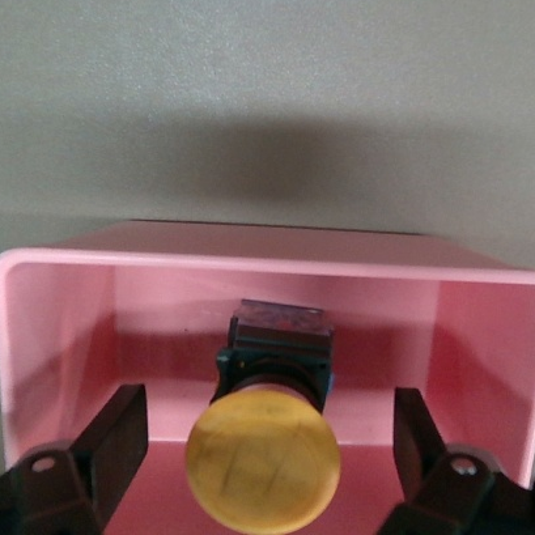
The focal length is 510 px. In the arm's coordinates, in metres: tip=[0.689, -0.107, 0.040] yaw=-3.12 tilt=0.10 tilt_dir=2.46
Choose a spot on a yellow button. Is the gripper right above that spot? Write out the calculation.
Yellow button: pixel (263, 462)
Going straight down, the gripper lands at: (274, 407)
Offset right in the image ≈ -0.003 m
Offset up in the image ≈ 0.011 m (as if seen from straight overhead; perspective puts the point's pixel below the landing spot)
Image right, in the arm's axes = (cos(yaw), sin(yaw)) = (cos(-3.12), sin(-3.12)) = (-1.000, -0.022)
Image up, in the arm's axes = (-sin(yaw), cos(yaw)) = (0.022, -1.000)
Move = offset right · image right + offset up · image up = -0.003 · (-1.000, -0.022) + 0.011 · (0.022, -1.000) = (0.003, -0.011) m
Target = tip + move = (0.689, -0.107) + (0.003, -0.011) = (0.692, -0.118) m
Length of the move = √(0.003² + (-0.011)²) = 0.011 m
Lined up (within 0.02 m)? 0.011 < 0.02, so yes
